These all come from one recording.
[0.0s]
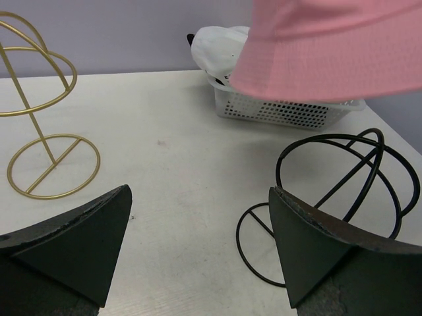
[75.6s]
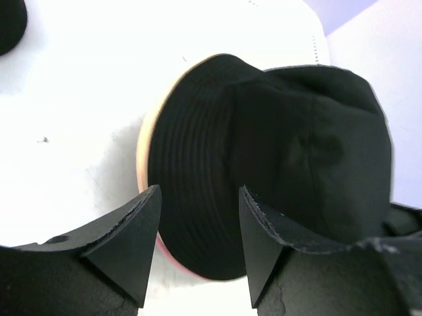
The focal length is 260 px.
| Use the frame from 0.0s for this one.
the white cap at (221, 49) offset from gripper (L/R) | 2 cm to the right |
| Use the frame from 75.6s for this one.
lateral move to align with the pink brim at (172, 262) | 3 cm to the left |
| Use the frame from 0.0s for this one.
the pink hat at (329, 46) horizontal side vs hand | right |
